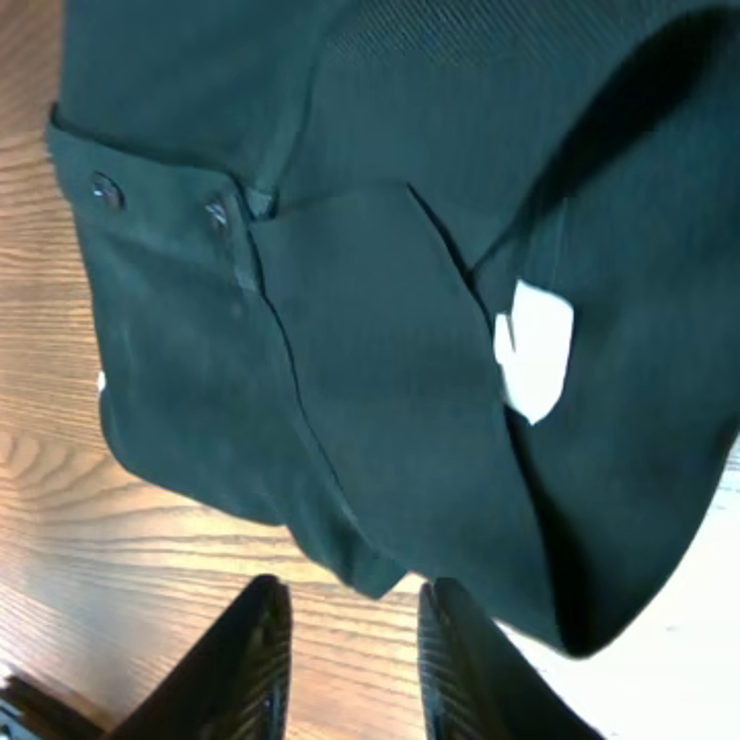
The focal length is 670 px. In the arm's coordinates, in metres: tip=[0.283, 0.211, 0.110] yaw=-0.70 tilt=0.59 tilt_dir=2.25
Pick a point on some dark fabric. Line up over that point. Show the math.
Dark fabric: pixel (342, 161)
Going straight down, the gripper lands at: (551, 414)
Offset right in the image: about -0.059 m
Offset up in the image: about 0.059 m
Image right, in the arm's axes = (cos(yaw), sin(yaw)) = (cos(-0.70), sin(-0.70)) = (0.765, -0.644)
Image up, in the arm's axes = (-sin(yaw), cos(yaw)) = (0.644, 0.765)
Move = offset right * image right + offset up * image up = -0.059 * (0.765, -0.644) + 0.059 * (0.644, 0.765) = (-0.007, 0.083) m
New position = tip + move = (0.283, 0.211) + (-0.007, 0.083) = (0.276, 0.294) m
Length of the move = sqrt((-0.007)^2 + 0.083^2) = 0.083 m
Lined up before the move (within 0.02 m)? 0.083 >= 0.02, so no
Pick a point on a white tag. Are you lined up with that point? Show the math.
White tag: pixel (533, 329)
Going straight down, the gripper lands at: (551, 414)
Offset right in the image: about -0.007 m
Offset up in the image: about 0.020 m
Image right, in the arm's axes = (cos(yaw), sin(yaw)) = (cos(-0.70), sin(-0.70)) = (0.765, -0.644)
Image up, in the arm's axes = (-sin(yaw), cos(yaw)) = (0.644, 0.765)
Move = offset right * image right + offset up * image up = -0.007 * (0.765, -0.644) + 0.020 * (0.644, 0.765) = (0.008, 0.020) m
New position = tip + move = (0.283, 0.211) + (0.008, 0.020) = (0.291, 0.231) m
Length of the move = sqrt(0.008^2 + 0.020^2) = 0.022 m
Lined up (within 0.02 m)? 0.022 >= 0.02, so no
